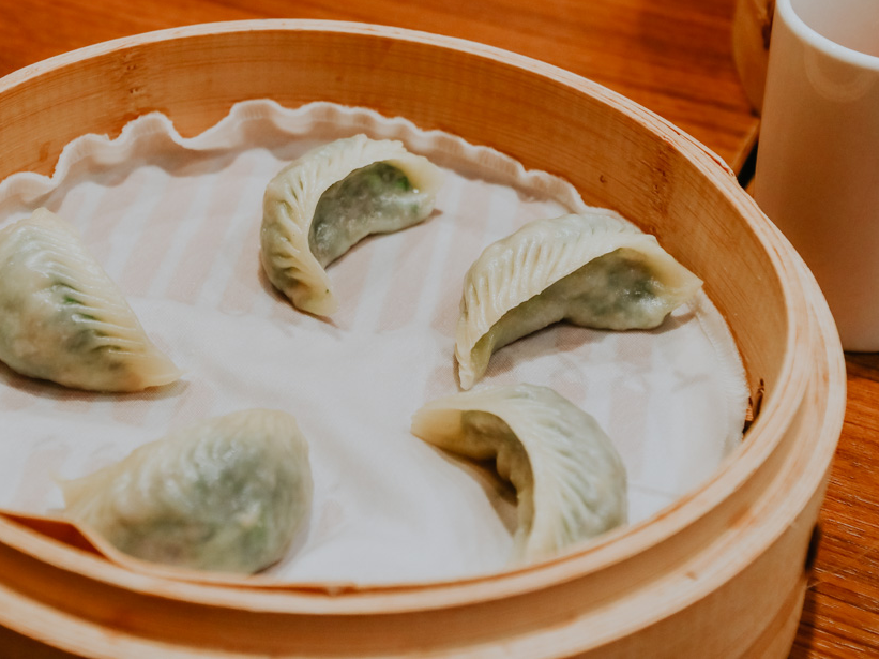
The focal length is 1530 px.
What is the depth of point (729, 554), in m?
0.320
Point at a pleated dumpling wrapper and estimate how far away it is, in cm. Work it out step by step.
Pixel: (203, 494)
Endpoints: (69, 518), (311, 475)
Apparent size = √((311 - 69)² + (518 - 475)²) = 246 px
True size ≈ 5.5 cm
Distance from the camera = focal length × true size / apparent size = 1530 × 5.5 / 246 = 34.2 cm
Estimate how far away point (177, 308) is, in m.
0.414
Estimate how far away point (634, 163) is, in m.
0.422
